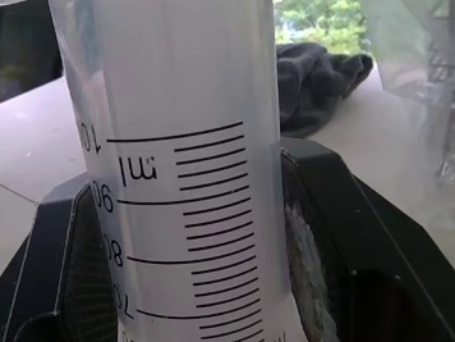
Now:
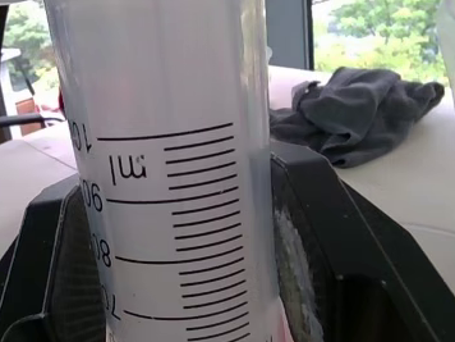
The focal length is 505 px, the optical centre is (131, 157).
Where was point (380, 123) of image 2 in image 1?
[305, 100]
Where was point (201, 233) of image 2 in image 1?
moved
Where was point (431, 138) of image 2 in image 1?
[359, 114]
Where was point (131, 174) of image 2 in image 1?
moved
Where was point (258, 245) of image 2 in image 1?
moved
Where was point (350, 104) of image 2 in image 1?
hidden
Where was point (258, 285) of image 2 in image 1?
moved
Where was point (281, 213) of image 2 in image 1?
on the gripper
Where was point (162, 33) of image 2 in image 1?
moved
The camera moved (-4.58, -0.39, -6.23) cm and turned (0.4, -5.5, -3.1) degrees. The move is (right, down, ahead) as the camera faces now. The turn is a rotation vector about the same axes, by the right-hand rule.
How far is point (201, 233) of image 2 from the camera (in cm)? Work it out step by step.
Same point in image 1: it moved, so can't triangulate
Depth ≈ 7.9 cm
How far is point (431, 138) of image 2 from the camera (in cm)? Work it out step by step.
Same point in image 1: (359, 114)
Lens distortion: small
Without the rotation = (359, 114) rotated by (-0.4, 5.5, 3.1) degrees = (422, 130)
Parallax in x = 422 - 431 = -9 px, too small to triangulate
Depth ≈ 49.9 cm
